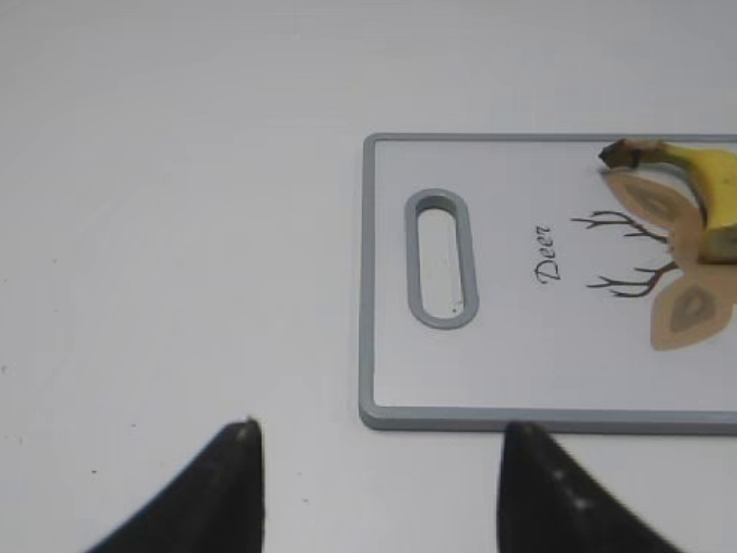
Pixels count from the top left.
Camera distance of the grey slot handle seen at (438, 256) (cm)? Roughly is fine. 45 cm from the camera.
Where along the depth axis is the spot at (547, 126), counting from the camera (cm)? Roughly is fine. Its depth is about 53 cm.
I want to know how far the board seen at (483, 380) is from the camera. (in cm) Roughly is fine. Somewhere near 39 cm.
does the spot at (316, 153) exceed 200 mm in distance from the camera yes
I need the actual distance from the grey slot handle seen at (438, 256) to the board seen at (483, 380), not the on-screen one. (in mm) Around 92 mm.
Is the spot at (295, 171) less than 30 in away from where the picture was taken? yes
